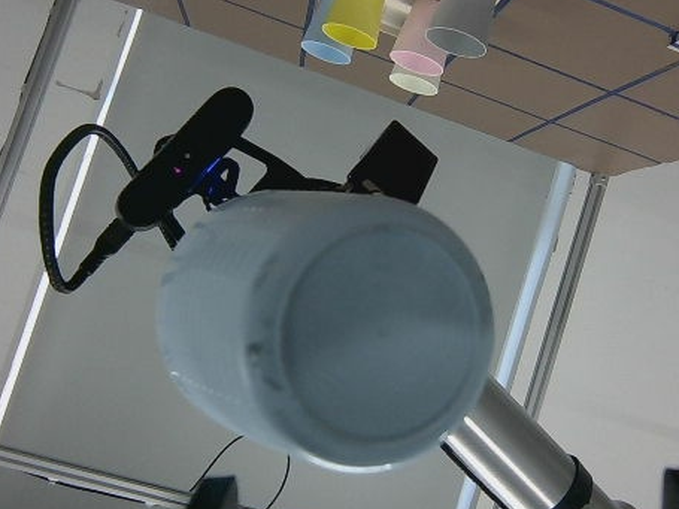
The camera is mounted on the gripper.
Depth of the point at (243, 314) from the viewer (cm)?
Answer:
Around 13.7 centimetres
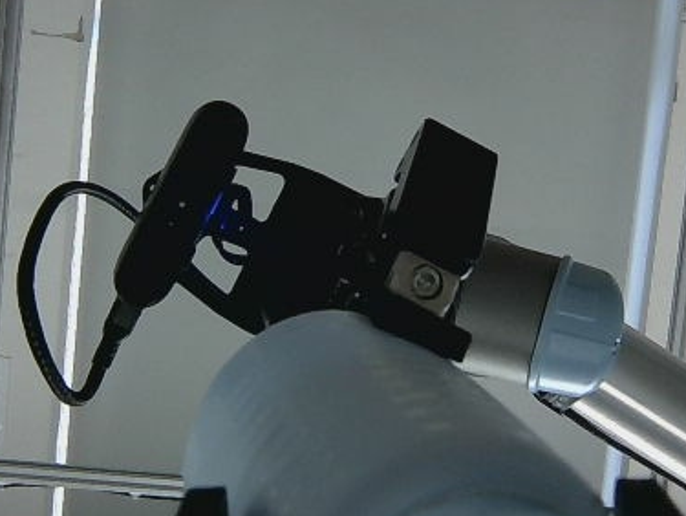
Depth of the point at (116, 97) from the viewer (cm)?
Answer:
Around 254.2 centimetres
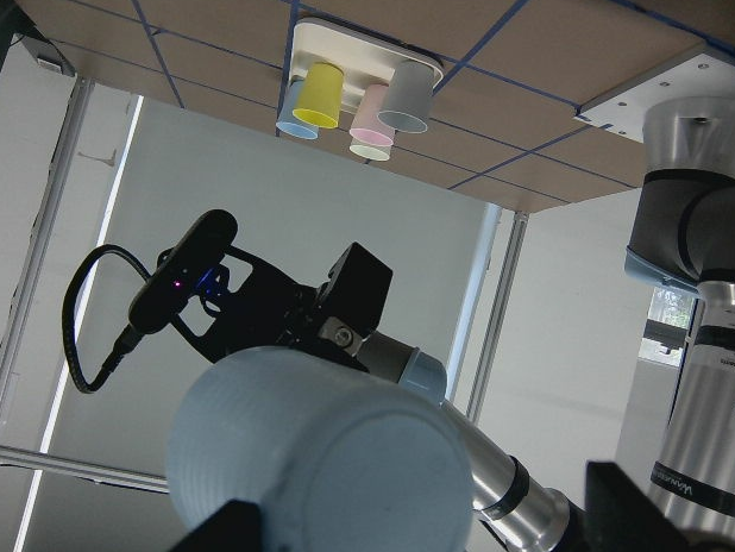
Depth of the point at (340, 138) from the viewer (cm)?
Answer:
Around 127.1 centimetres
